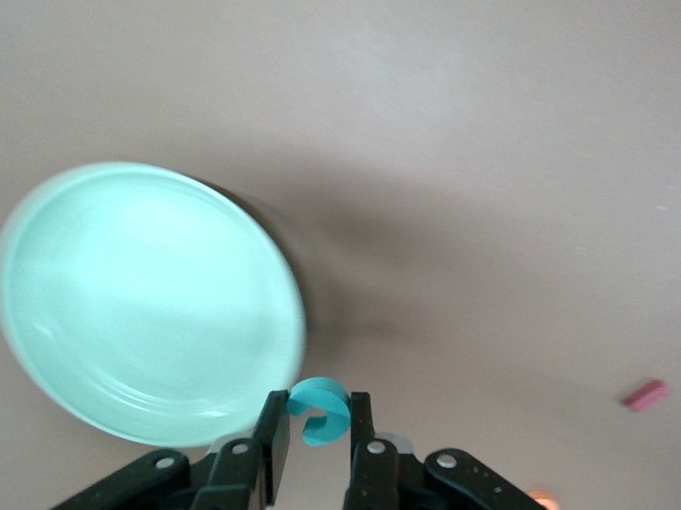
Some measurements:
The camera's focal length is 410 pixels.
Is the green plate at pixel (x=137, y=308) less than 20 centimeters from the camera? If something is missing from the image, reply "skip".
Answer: no
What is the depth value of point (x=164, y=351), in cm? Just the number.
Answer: 29.4
